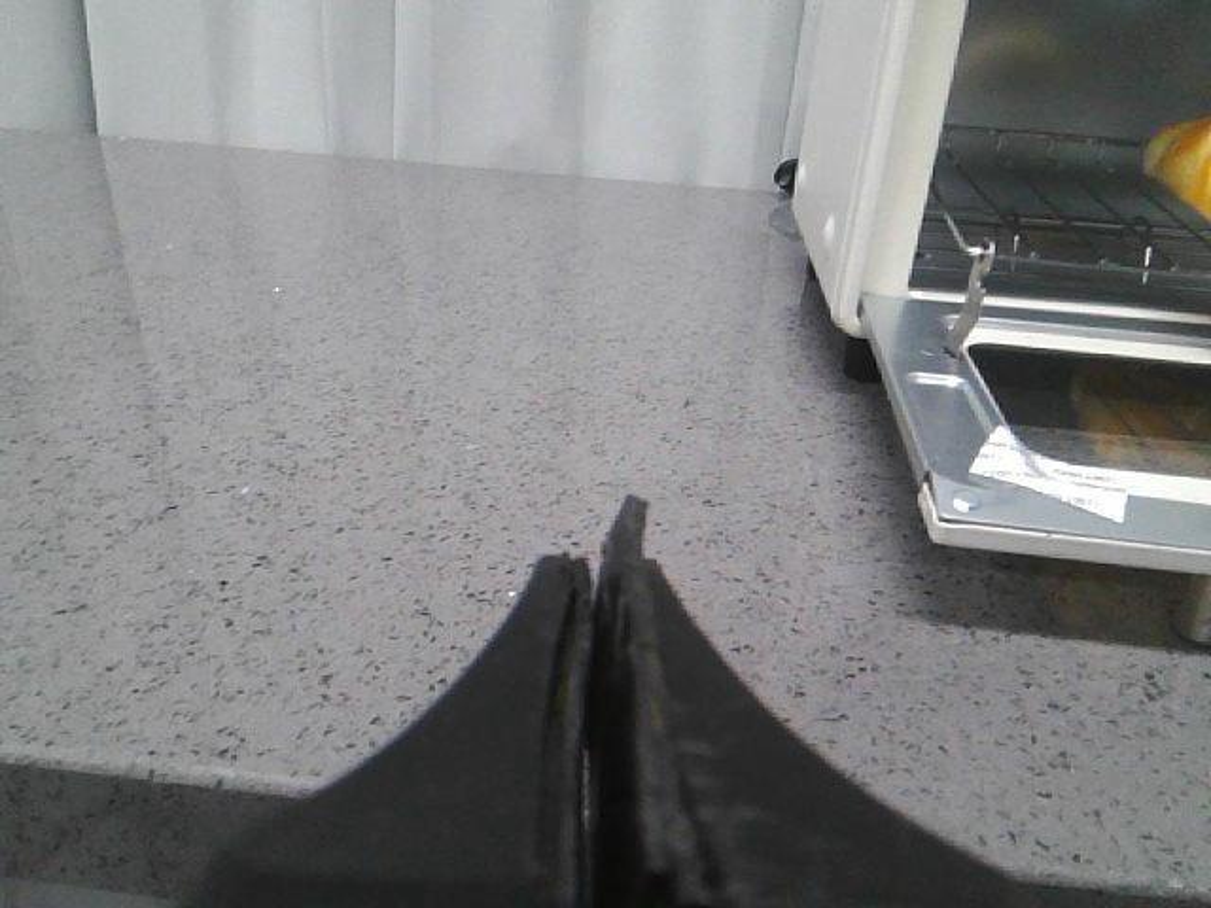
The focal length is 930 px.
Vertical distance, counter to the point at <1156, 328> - 0.040 m.
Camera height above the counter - 0.155 m.
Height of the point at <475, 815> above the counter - 0.104 m.
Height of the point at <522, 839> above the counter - 0.105 m.
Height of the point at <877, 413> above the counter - 0.000 m.
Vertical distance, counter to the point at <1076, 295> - 0.043 m.
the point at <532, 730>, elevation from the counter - 0.099 m.
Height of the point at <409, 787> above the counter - 0.102 m.
